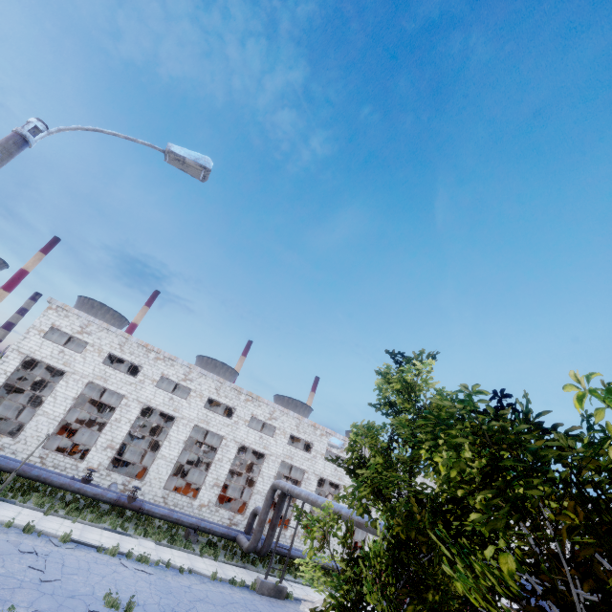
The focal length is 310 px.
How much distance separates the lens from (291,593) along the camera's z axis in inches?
733

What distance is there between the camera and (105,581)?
473 inches

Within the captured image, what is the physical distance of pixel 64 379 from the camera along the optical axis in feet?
76.7

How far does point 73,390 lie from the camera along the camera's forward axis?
76.9 feet

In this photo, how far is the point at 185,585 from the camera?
14.3 meters

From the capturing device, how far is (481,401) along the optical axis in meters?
3.33

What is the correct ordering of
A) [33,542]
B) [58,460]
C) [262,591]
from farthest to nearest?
1. [58,460]
2. [262,591]
3. [33,542]

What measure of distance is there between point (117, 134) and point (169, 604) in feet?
54.2

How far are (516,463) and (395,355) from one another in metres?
6.71

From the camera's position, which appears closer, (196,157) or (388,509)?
(388,509)

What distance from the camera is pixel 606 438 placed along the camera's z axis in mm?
2764

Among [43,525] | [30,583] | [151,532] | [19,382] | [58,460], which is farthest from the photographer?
[19,382]

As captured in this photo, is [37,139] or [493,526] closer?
[493,526]

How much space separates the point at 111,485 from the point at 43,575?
12.6 m

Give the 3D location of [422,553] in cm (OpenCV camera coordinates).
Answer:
(223, 475, 588)

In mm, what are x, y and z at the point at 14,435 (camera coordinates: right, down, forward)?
(-29350, 13060, 30844)

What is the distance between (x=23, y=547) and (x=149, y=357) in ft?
51.2

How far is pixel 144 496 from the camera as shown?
77.4 ft

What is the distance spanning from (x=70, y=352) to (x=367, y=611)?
26.9m

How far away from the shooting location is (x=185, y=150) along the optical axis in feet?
19.5

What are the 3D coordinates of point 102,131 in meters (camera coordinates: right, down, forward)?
(-3.62, -3.11, 5.46)

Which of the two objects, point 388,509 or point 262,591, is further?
point 262,591

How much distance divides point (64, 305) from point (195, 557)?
20.8 metres
